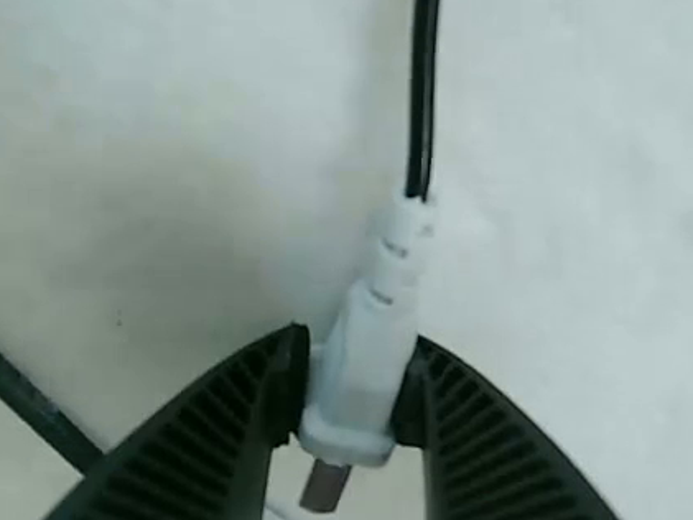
Query: Is pixel [167, 150] nearer than 6 centimeters to the camera or not? (Y/N)
Result: N.
Query: Measure the straight-line distance from the small white two-prong plug at [371, 311] to pixel [623, 199]. Answer in cm. Leave out the unit.
Result: 4.3
Query: From the camera, how far is pixel [38, 81] in cm? Leave out the unit.
Result: 11.0
Query: Say how far pixel [165, 167] is from pixel [188, 497]. Answer in cm. Leave out the unit.
Result: 4.9
